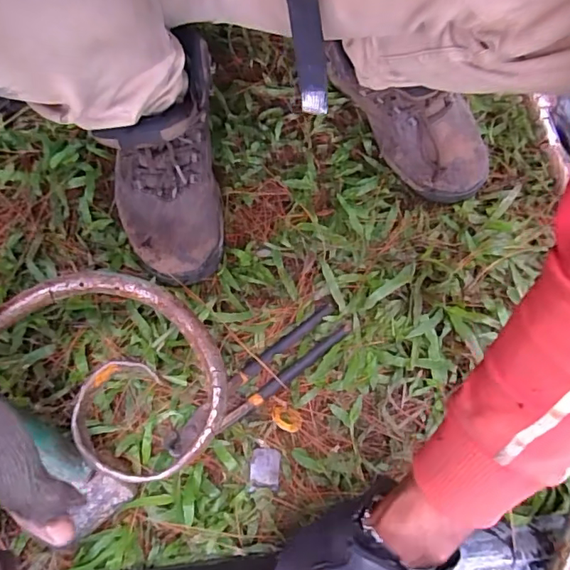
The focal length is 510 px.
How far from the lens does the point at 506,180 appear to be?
603mm

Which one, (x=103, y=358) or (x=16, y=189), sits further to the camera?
(x=16, y=189)

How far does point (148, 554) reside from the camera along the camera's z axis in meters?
0.47

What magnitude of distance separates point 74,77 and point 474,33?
246 mm

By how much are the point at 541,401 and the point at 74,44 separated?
32.2cm

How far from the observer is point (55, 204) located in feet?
1.84

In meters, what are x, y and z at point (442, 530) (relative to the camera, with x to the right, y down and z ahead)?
(0.093, 0.146, 0.302)

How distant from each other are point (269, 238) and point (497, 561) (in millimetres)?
375

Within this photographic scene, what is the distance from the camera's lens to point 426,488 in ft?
0.99

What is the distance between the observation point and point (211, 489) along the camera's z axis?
48.6cm

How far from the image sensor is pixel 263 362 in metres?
0.52

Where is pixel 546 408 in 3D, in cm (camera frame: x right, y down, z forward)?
(13.5, 6.4, 26.3)

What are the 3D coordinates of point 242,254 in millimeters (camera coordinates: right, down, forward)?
(-46, -33, 553)

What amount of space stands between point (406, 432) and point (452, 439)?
22.9cm

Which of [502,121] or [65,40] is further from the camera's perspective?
[502,121]

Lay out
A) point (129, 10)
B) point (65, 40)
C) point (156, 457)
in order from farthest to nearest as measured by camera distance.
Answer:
point (156, 457) > point (129, 10) > point (65, 40)

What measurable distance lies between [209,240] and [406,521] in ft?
1.11

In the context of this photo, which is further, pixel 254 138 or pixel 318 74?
pixel 254 138

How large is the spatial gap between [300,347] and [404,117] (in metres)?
0.27

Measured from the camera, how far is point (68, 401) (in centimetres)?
50.6

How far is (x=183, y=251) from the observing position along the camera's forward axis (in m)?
0.52

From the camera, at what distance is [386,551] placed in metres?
0.30

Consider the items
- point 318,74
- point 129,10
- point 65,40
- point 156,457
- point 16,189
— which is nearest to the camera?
point 65,40
